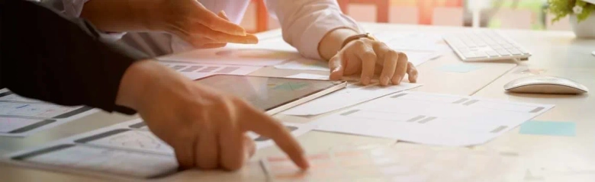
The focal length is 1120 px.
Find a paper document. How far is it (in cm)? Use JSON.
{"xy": [118, 151], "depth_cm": 112.3}
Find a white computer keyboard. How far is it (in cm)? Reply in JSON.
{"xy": [485, 46], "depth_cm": 182.4}
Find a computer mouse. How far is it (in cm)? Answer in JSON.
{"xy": [545, 85], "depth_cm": 139.8}
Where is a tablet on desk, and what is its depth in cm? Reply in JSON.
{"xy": [272, 90], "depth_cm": 141.8}
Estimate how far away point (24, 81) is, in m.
1.178
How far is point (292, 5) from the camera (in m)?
1.877
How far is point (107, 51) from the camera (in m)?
1.107
